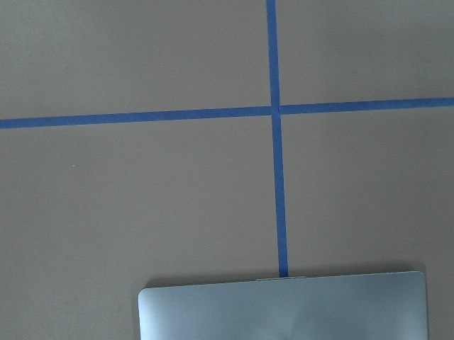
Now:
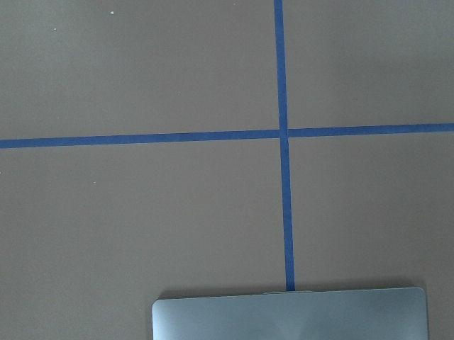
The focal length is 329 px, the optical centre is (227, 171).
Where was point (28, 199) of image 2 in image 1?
[3, 184]
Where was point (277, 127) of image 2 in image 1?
[269, 104]
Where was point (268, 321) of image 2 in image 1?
[260, 308]
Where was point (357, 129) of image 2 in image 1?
[354, 105]
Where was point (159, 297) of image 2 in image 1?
[145, 285]
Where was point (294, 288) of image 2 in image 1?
[287, 274]
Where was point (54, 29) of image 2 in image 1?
out of view
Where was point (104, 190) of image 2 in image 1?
[84, 174]
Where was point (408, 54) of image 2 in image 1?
[408, 23]
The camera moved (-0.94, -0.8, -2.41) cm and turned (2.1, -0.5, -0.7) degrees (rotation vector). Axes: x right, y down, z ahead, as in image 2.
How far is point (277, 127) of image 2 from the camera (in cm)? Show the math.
Match in image 1: (269, 104)
Lens distortion: small
Corrected for the turn = (269, 104) rotated by (-2.1, 0.5, 0.7) degrees = (272, 117)
Parallax in y = 117 - 127 = -10 px
Pixels from centre = 117 - 171 = -54 px
Depth = (focal length × move down - pixels from centre × move ahead) / parallax = (329 × (-0.8) - (-54) × (-2.41)) / (-10) = (-263.2 - 130.14) / (-10) = -393.34 / (-10) = 39.3 cm
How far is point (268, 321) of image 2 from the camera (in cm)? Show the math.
Match in image 1: (260, 308)
Lens distortion: small
Corrected for the turn = (260, 308) rotated by (-2.1, 0.5, 0.7) degrees = (262, 323)
Parallax in x = 262 - 268 = -6 px, too small to triangulate
Depth ≈ 37.0 cm
